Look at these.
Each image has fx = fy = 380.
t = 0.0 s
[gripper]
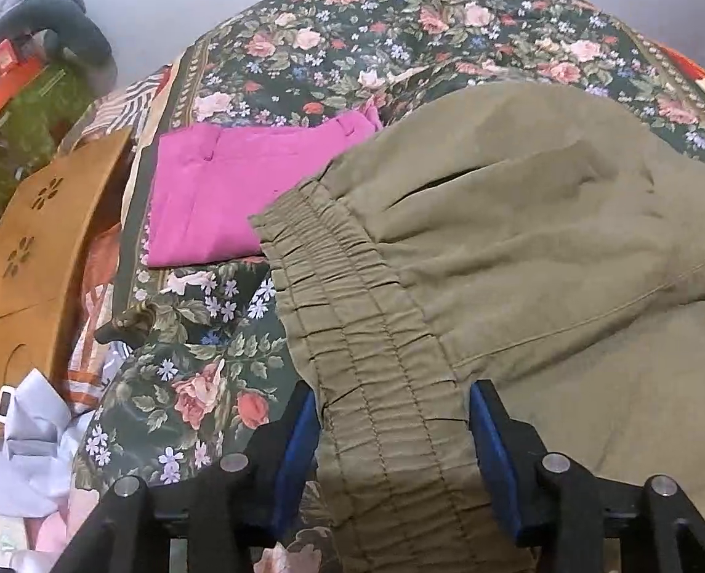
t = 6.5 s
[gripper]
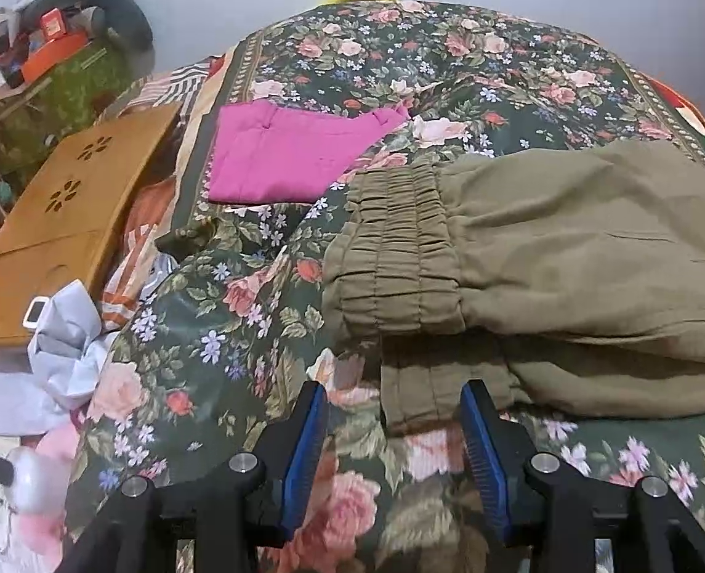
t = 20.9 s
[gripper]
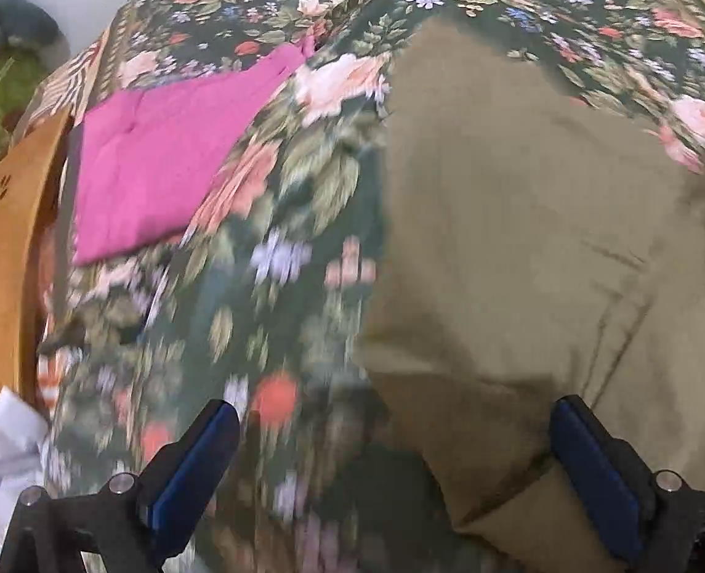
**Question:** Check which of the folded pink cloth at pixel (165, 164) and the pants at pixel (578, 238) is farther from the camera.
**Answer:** the folded pink cloth

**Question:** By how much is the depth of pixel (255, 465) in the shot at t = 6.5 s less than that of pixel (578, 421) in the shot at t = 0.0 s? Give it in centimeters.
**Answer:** 3.1 cm

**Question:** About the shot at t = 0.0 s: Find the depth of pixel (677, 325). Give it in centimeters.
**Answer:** ~11.9 cm

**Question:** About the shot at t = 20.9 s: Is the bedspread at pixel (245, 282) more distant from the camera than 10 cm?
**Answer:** yes

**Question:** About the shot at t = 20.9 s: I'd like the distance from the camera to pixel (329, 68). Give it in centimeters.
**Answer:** ~18.6 cm

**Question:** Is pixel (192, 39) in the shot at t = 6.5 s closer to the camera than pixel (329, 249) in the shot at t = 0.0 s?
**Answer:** no

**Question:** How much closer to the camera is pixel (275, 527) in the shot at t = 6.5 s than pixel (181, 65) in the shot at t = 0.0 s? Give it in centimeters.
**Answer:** 44.1 cm

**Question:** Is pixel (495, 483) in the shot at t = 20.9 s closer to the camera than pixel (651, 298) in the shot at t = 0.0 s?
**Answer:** yes

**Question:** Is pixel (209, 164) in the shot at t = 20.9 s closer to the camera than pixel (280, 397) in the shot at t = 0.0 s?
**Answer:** no

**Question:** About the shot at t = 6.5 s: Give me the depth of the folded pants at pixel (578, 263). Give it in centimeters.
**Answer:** ~12.6 cm

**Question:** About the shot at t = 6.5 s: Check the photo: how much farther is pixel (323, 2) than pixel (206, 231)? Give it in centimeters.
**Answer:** ~81.3 cm

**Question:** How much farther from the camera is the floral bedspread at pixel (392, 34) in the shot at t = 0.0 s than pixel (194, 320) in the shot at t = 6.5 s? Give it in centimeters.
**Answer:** 17.5 cm

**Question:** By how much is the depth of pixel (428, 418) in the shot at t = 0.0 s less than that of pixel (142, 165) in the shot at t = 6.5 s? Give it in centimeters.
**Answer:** 37.5 cm

